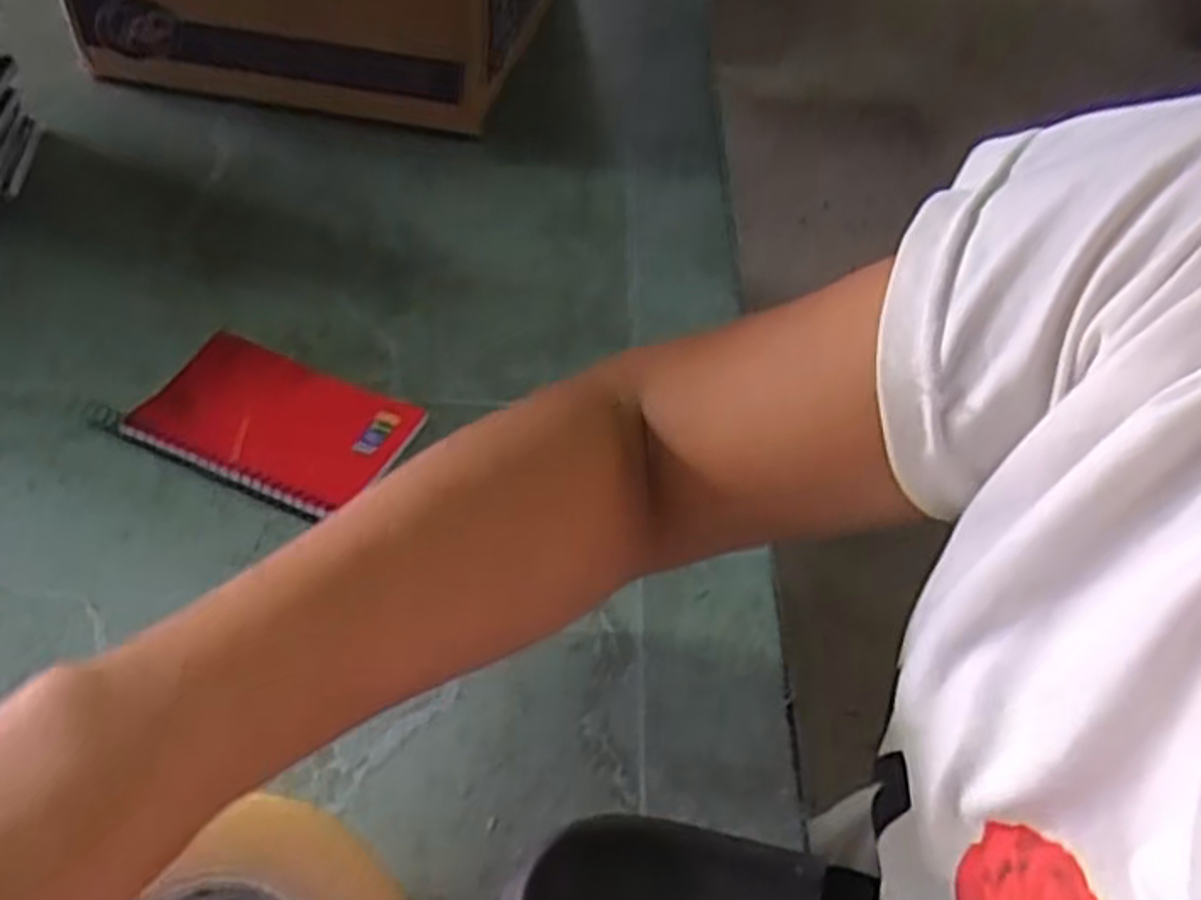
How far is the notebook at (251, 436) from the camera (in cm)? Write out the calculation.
Edge pixels: (114, 425), (424, 411)
Actual size ~ 15.2 cm
Size in pixels = sqrt((424 - 114)**2 + (425 - 411)**2) = 310 px
Focal length ~ 1050 px
Distance from the camera = focal length * actual size / size in pixels = 1050 * 15.2 / 310 = 51.5 cm
